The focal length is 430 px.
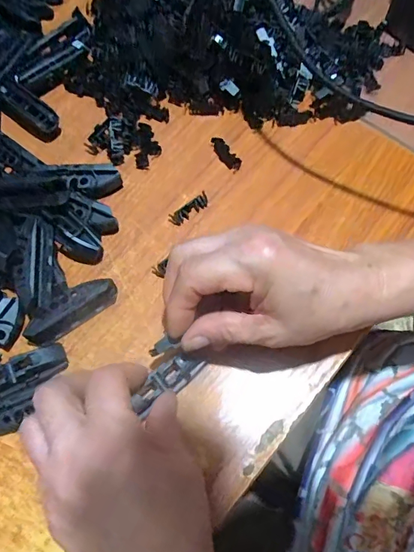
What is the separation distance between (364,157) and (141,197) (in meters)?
0.193

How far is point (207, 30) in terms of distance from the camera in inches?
14.30

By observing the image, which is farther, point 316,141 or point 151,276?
point 316,141

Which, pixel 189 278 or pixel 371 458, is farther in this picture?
pixel 371 458

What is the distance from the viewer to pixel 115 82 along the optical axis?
39.8 centimetres

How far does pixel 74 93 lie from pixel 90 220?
0.156 meters

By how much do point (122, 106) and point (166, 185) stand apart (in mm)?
90

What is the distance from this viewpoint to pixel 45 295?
0.307m

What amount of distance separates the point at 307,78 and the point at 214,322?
0.829ft

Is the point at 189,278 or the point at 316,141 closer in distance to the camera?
the point at 189,278

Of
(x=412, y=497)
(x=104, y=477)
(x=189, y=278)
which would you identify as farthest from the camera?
(x=412, y=497)

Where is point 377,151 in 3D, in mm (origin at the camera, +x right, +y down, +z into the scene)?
(145, -106, 370)

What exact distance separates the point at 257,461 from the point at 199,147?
26.3 cm

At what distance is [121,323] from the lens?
321 mm

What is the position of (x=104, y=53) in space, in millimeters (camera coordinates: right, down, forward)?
(-96, -208, 412)

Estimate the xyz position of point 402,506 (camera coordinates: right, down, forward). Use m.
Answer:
(0.132, 0.155, 0.279)

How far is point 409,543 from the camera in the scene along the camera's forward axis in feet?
0.763

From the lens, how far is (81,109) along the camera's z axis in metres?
0.405

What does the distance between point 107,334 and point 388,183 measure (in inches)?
10.24

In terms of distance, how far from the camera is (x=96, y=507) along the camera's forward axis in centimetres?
20.3

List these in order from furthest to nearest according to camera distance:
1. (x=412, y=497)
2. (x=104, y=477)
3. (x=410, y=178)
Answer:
(x=410, y=178)
(x=412, y=497)
(x=104, y=477)

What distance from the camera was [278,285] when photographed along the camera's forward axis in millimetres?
237

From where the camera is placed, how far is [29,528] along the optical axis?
0.879 ft
